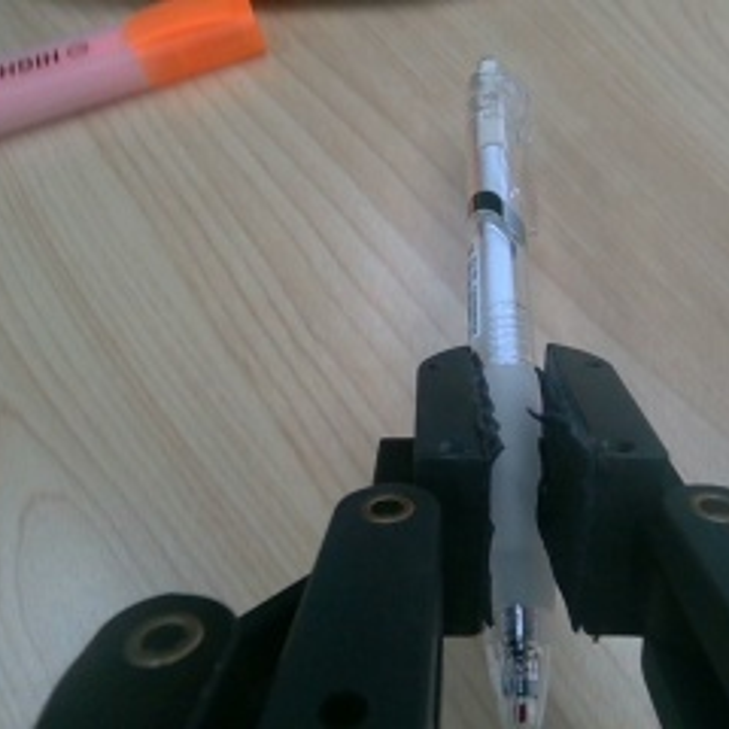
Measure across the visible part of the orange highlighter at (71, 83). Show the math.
Real size ≈ 2.1 cm
Edges: (59, 43), (80, 110)
Size in the image = √((80 − 59)² + (110 − 43)²) = 70 px
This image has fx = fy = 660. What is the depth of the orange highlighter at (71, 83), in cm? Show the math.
Distance = focal length × real size / size in the image = 660 × 2.1 / 70 = 19.8 cm
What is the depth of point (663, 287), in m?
0.17
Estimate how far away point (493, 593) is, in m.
0.09
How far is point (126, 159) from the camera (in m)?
0.20
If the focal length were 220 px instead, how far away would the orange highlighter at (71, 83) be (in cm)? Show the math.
Distance = focal length × real size / size in the image = 220 × 2.1 / 70 = 6.6 cm
